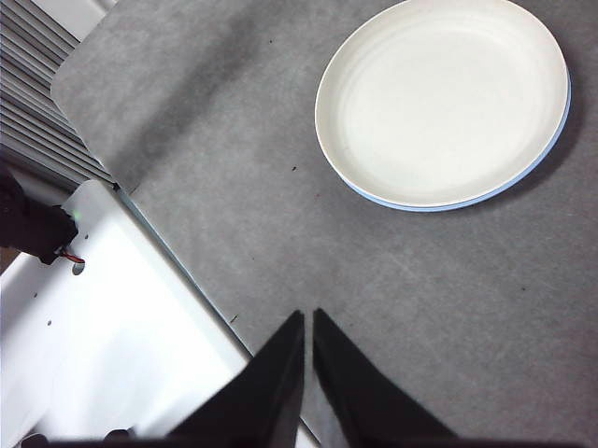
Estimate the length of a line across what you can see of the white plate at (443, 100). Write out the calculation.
True span: about 20.4 cm
Edges: (316, 105), (568, 105)
Span in the image = 568 - 316 = 252 px
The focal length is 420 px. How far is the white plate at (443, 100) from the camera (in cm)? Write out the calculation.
Depth = focal length * true span / span in the image = 420 * 20.4 / 252 = 34.0 cm
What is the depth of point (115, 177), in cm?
52.6
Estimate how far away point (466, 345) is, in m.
0.306
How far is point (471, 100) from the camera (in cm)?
36.4
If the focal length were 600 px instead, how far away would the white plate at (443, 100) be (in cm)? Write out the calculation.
Depth = focal length * true span / span in the image = 600 * 20.4 / 252 = 48.6 cm
